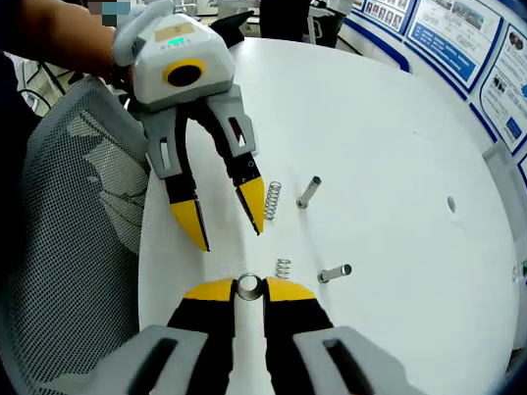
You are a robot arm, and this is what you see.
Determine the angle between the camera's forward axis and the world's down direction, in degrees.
29°.
